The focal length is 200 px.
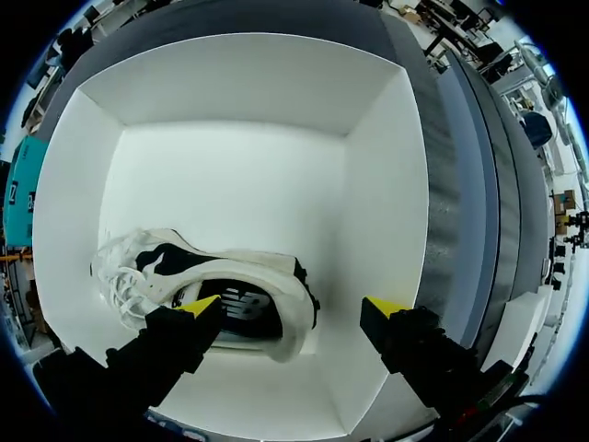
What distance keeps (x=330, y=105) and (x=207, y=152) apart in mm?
161

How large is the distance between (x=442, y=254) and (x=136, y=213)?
1.555 feet

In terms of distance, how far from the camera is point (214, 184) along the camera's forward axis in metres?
0.220

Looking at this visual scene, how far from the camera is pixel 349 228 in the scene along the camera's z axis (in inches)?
8.11

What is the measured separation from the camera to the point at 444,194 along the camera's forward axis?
0.256 meters

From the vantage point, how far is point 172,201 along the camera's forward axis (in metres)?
0.214

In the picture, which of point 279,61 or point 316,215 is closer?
point 279,61

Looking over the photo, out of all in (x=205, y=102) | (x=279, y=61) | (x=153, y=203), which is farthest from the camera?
(x=153, y=203)

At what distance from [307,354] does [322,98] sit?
30.9 centimetres

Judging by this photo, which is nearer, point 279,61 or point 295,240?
point 279,61

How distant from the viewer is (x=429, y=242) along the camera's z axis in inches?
9.83

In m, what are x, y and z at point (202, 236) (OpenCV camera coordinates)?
(-0.109, 0.013, 0.216)

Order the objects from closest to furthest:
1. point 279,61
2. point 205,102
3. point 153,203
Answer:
point 279,61 → point 205,102 → point 153,203

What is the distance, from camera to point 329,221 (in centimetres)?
23.1

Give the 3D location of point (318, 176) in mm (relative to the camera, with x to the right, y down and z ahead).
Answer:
(32, -61, 233)

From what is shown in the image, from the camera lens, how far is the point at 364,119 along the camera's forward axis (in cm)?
17.9

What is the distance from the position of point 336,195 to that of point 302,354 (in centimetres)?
21.4

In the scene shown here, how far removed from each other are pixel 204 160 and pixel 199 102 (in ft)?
0.252

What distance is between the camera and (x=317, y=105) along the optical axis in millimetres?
179

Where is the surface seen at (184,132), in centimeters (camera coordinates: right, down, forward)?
(-15.2, -13.1, 21.9)

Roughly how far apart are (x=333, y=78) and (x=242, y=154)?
141 millimetres

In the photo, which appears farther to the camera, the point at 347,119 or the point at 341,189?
the point at 341,189

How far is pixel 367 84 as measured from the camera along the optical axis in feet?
0.423
